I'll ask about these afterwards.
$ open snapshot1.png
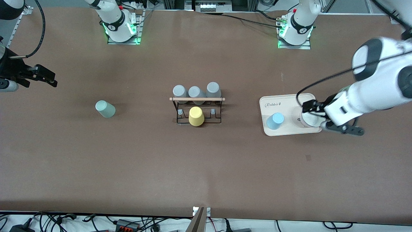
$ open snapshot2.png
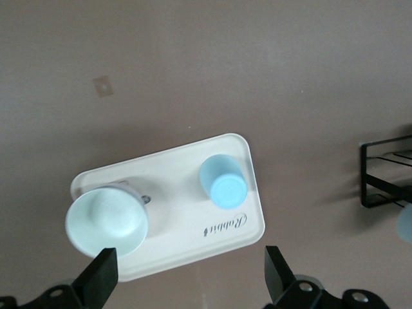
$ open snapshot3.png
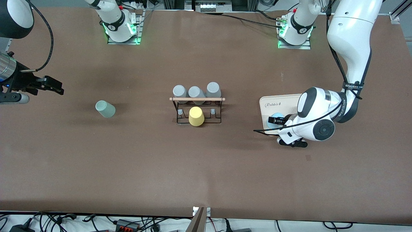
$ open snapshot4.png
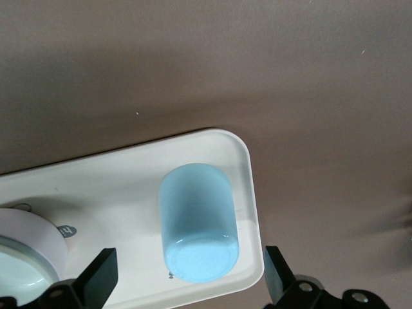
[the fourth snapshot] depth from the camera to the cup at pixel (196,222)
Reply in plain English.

The camera is 178 millimeters from the cup at pixel (196,222).

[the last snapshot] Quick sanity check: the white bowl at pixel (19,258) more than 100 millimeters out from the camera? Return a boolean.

True

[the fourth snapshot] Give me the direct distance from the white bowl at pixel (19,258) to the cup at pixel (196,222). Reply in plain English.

Close to 142 millimeters.

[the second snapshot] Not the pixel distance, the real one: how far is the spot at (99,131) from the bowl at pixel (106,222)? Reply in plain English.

Close to 154 millimeters.

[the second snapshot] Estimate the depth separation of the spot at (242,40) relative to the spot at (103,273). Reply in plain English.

266 millimeters more distance.

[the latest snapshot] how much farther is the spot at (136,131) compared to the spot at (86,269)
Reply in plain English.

About 100 millimeters.

